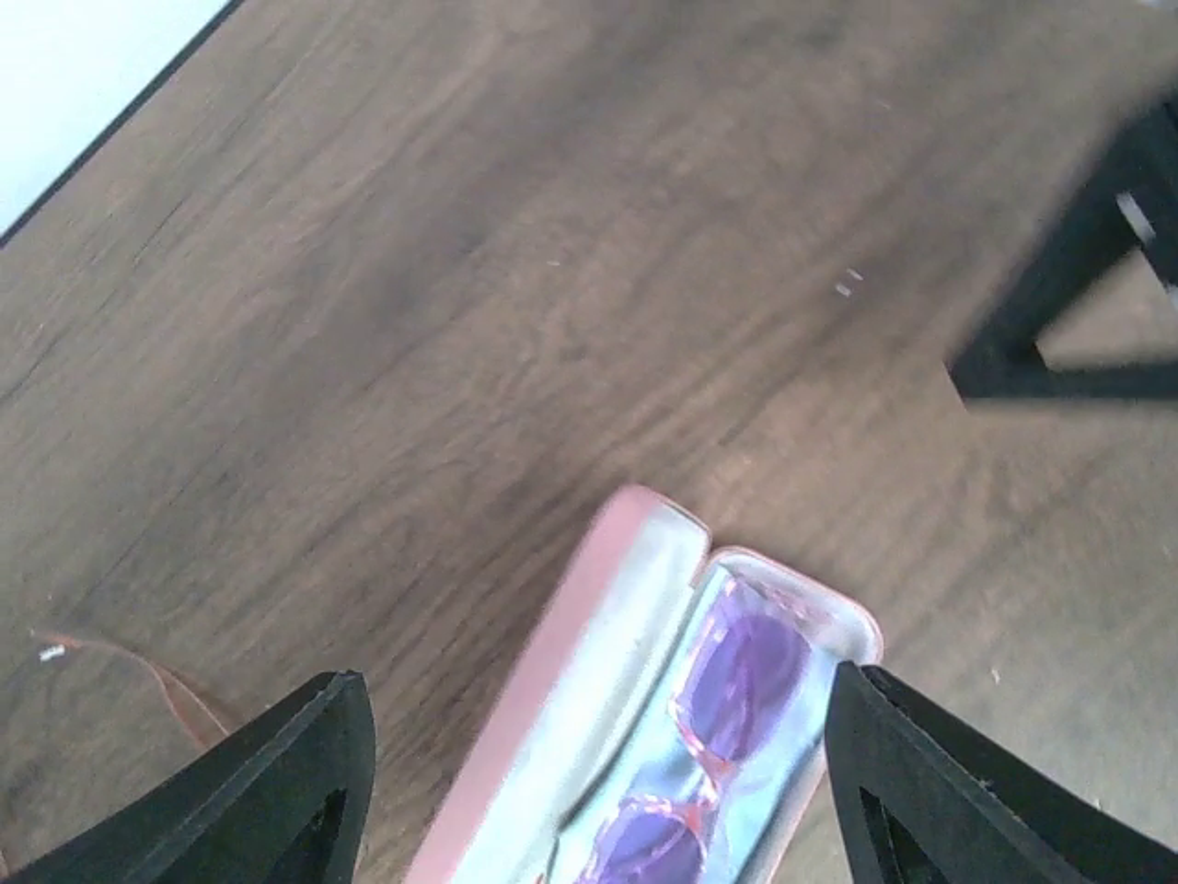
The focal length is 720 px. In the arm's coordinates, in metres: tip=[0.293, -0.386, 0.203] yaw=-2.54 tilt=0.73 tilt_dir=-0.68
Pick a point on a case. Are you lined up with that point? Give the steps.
Case: pixel (586, 676)
Going straight down, the gripper lands at: (721, 667)
Gap right in the picture ≈ -0.039 m
Gap up in the picture ≈ -0.001 m
Picture right, in the arm's axes = (cos(yaw), sin(yaw)) = (cos(-2.54), sin(-2.54)) = (-0.824, -0.566)
Picture up, in the arm's axes = (-sin(yaw), cos(yaw)) = (0.566, -0.824)
Move = gap right * picture right + gap up * picture up = -0.039 * (-0.824, -0.566) + (-0.001) * (0.566, -0.824) = (0.032, 0.023) m
New position = tip + move = (0.293, -0.386) + (0.032, 0.023) = (0.325, -0.363) m
Distance to move = sqrt(0.032^2 + 0.023^2) = 0.039 m
Lined up (within 0.02 m)? 0.039 >= 0.02, so no
